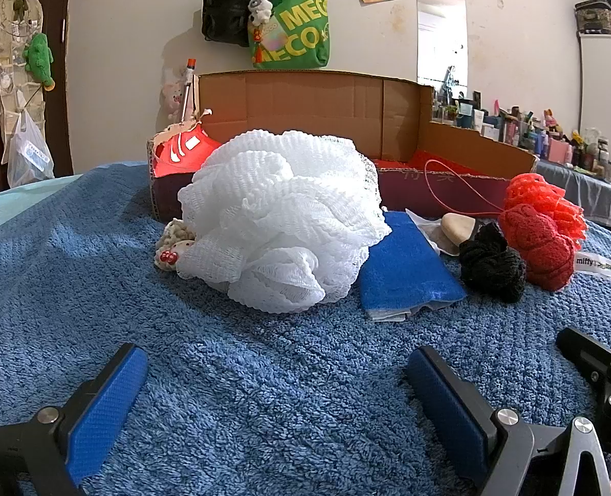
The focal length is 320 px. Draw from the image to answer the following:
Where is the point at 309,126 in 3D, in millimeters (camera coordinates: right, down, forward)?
(9, -183, 450)

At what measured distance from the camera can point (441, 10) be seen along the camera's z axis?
113.2 centimetres

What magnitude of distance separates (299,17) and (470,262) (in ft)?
4.097

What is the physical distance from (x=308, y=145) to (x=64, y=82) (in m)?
1.700

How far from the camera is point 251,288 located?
0.124 metres

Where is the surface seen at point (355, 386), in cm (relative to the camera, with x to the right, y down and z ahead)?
(1.8, 4.6, 9.8)

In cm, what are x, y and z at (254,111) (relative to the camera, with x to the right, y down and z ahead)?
(-7.2, -20.1, 42.7)

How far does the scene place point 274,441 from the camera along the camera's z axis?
0.077m

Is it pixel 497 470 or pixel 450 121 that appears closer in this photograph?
pixel 497 470

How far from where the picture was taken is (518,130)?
124.4cm

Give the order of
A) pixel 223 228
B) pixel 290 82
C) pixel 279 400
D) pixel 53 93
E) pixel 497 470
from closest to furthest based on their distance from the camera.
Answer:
pixel 497 470 → pixel 279 400 → pixel 223 228 → pixel 290 82 → pixel 53 93

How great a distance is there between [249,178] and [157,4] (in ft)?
5.069

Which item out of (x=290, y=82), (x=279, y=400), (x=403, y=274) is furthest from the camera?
(x=290, y=82)

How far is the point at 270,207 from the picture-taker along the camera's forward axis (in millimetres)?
117

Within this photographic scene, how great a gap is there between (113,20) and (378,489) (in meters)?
1.740

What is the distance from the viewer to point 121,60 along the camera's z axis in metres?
1.103

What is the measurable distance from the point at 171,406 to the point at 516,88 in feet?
6.529

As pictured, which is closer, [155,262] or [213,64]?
[155,262]

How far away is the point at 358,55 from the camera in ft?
4.031

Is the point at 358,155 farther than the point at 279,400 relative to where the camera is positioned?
Yes

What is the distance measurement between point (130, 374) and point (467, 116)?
5.125 feet

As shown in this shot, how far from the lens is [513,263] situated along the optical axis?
140 mm

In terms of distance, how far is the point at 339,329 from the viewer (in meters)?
0.126
